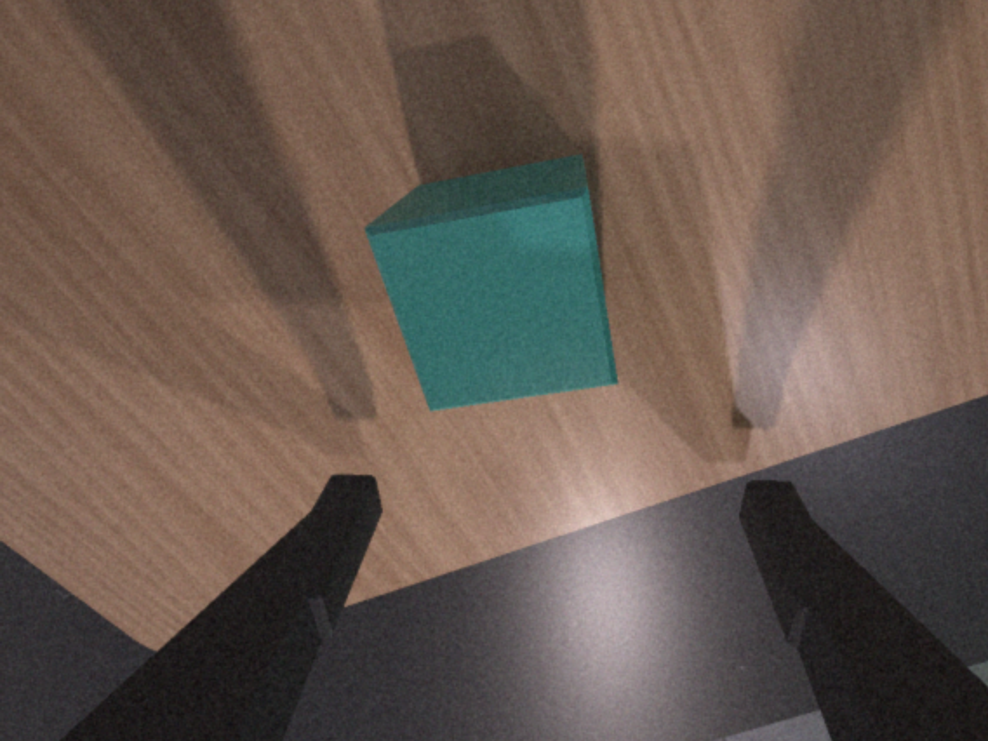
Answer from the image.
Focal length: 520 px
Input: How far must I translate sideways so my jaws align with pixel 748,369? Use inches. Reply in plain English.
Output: Lining my fingers up with pixel 748,369 takes a sideways move of 1.4 in to the right.
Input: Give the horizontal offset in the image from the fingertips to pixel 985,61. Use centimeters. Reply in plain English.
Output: The left-right offset of pixel 985,61 with respect to the end effector is 5.9 cm to the right.
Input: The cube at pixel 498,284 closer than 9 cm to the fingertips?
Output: yes
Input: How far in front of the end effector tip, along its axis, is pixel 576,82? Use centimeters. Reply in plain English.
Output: Depth-wise, along the approach, pixel 576,82 lies in front of the fingers by 1.0 cm.
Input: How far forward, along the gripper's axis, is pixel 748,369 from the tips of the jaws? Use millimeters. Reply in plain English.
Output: Depth-wise, along the approach, pixel 748,369 lies in front of the fingers by 10 mm.
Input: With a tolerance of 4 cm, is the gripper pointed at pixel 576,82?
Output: no
